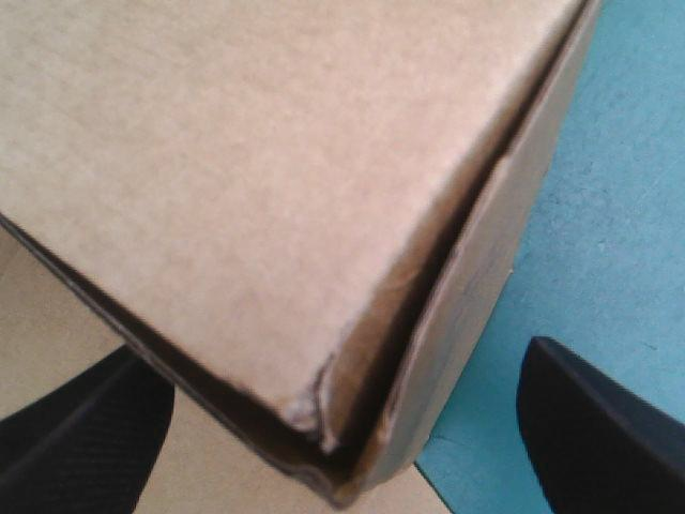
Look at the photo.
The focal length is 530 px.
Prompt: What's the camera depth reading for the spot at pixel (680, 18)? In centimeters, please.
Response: 25 cm.

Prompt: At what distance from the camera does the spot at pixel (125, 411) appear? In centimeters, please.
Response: 10 cm.

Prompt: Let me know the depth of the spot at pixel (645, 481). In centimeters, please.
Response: 8 cm.

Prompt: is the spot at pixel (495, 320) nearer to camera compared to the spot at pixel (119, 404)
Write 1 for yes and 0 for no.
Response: 0

